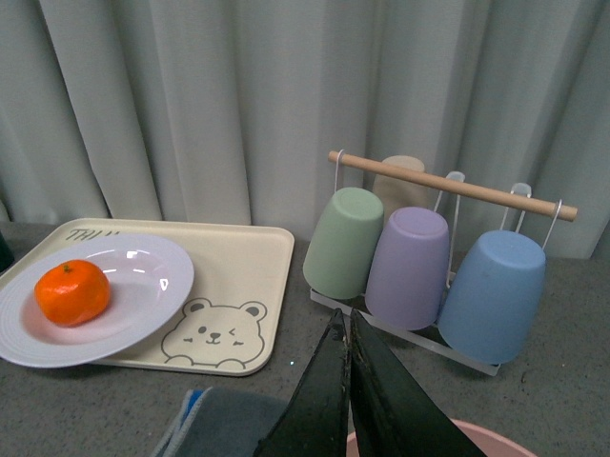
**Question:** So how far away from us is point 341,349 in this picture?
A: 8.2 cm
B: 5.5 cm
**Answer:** A

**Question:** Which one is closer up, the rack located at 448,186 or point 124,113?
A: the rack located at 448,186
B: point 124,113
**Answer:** A

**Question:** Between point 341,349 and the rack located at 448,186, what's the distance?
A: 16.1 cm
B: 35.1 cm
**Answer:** B

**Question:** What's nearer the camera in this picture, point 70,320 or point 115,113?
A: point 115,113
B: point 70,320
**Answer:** B

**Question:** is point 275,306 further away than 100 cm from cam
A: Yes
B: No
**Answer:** B

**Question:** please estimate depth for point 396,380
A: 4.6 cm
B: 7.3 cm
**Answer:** B

